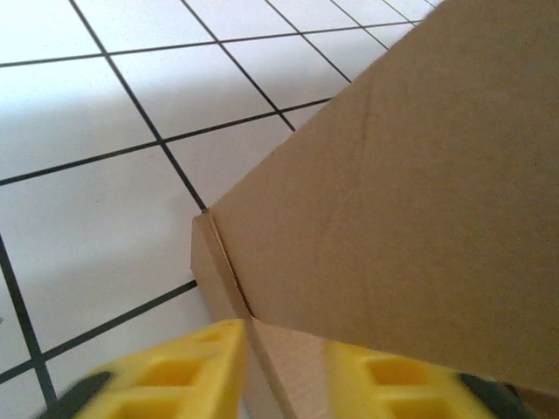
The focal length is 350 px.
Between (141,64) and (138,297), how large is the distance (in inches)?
7.55

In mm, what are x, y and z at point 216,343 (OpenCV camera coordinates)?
(-14, 29, 77)

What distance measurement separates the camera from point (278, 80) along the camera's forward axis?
30.7 centimetres

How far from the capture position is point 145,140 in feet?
0.747

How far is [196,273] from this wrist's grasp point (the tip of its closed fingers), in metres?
0.091

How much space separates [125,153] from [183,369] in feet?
0.588

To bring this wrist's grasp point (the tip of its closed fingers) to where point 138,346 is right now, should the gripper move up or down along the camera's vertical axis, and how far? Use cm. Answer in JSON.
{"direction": "down", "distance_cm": 2.8}

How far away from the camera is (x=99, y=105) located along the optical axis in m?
0.235

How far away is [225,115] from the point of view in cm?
26.2

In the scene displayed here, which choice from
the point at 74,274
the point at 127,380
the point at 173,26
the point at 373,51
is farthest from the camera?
the point at 373,51

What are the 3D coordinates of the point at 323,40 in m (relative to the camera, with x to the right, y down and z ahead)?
(0.049, -0.185, 0.372)

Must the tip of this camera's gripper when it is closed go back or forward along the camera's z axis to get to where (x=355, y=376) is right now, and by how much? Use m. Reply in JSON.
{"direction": "back", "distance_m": 0.031}

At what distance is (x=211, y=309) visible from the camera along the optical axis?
16.8cm

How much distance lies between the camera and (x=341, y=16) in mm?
420

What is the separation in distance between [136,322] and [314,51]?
0.307 metres

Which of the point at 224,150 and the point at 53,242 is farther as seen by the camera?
the point at 224,150

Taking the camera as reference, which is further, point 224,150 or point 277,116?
point 277,116

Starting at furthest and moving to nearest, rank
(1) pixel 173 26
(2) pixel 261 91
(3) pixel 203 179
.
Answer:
(1) pixel 173 26 > (2) pixel 261 91 > (3) pixel 203 179

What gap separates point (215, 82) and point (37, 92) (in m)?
0.125

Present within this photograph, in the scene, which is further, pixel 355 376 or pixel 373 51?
pixel 373 51

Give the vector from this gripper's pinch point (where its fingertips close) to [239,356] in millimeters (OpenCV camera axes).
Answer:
(-11, 2, -7)

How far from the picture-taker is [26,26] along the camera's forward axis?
0.260 metres

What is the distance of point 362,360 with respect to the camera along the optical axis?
0.227 ft

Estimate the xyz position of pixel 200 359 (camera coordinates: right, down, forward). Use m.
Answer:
(-0.016, 0.030, 0.070)

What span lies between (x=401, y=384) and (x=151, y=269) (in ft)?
0.463

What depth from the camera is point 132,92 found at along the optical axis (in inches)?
9.85

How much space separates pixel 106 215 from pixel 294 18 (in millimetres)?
312
